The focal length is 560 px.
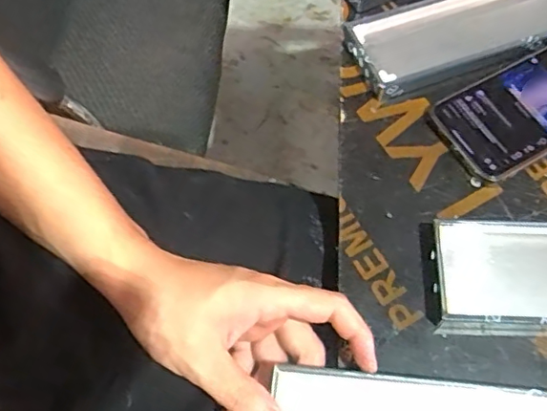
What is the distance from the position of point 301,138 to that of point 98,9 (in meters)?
0.55

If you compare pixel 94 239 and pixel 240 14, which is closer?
pixel 94 239

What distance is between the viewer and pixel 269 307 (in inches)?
12.72

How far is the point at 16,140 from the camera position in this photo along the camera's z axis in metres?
0.33

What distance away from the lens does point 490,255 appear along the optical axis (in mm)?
383

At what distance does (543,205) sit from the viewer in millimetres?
394

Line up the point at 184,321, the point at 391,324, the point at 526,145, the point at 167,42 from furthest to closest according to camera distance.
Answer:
the point at 167,42
the point at 526,145
the point at 391,324
the point at 184,321

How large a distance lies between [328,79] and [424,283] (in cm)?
101.9

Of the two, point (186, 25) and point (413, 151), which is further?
point (186, 25)

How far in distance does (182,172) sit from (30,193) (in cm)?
13.1

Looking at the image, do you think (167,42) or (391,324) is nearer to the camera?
(391,324)

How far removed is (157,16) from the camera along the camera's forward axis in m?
0.88

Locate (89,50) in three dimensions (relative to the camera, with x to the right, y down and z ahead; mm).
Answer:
(-268, -227, 837)

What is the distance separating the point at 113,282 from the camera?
327 millimetres

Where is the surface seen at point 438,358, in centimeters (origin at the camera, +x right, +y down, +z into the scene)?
(10.4, 9.6, 34.7)

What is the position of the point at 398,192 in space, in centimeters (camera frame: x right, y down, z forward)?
(9.0, -0.9, 40.0)

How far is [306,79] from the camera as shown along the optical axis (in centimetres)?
133.8

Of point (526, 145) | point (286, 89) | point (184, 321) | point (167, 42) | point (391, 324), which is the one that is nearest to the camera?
point (184, 321)

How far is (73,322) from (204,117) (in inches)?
20.33

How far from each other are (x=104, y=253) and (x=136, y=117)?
521mm

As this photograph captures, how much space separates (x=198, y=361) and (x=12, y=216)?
142mm

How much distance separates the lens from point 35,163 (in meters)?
0.33

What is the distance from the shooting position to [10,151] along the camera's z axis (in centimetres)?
33.3
